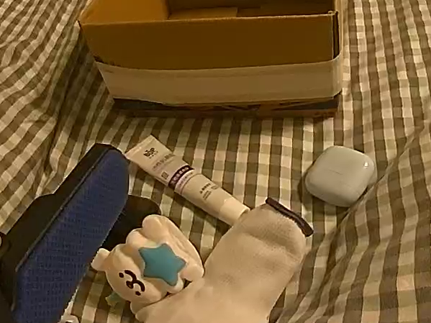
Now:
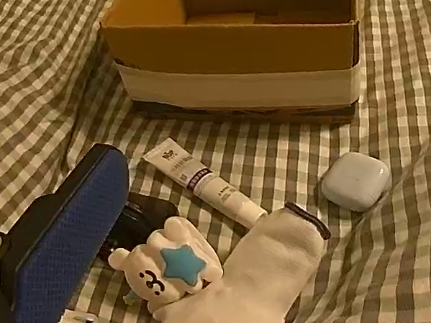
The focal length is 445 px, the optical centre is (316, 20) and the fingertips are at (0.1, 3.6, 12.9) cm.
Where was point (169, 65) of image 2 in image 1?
[150, 62]
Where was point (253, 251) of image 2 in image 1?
[233, 249]
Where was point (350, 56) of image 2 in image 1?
[330, 47]
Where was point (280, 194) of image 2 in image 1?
[263, 190]
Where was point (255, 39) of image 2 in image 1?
[235, 33]
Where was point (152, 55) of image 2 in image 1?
[132, 52]
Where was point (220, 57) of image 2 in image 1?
[199, 52]
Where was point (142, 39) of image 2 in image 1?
[122, 36]
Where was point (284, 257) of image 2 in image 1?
[265, 255]
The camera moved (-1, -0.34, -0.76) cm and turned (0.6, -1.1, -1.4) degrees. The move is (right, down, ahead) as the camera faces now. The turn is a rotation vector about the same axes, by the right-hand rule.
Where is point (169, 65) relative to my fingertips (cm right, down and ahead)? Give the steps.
In image 1: (150, 62)
Lens distortion: too large to triangulate
Estimated depth ≈ 36.1 cm
Right of the camera ≈ -12.5 cm
Down from the camera ≈ 3.8 cm
Offset = (right, down, depth) - fingertips = (-12.5, 3.8, 36.1) - (0.1, 3.6, 12.9) = (-12.6, 0.2, 23.2) cm
If I closed now, would that point be between the fingertips? no
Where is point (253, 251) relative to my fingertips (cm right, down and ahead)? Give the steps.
In image 1: (233, 249)
Lens distortion: too large to triangulate
Estimated depth ≈ 25.8 cm
Right of the camera ≈ -4.1 cm
Down from the camera ≈ 14.9 cm
Offset = (right, down, depth) - fingertips = (-4.1, 14.9, 25.8) - (0.1, 3.6, 12.9) = (-4.2, 11.3, 12.9) cm
If I closed now, would that point be between the fingertips? no
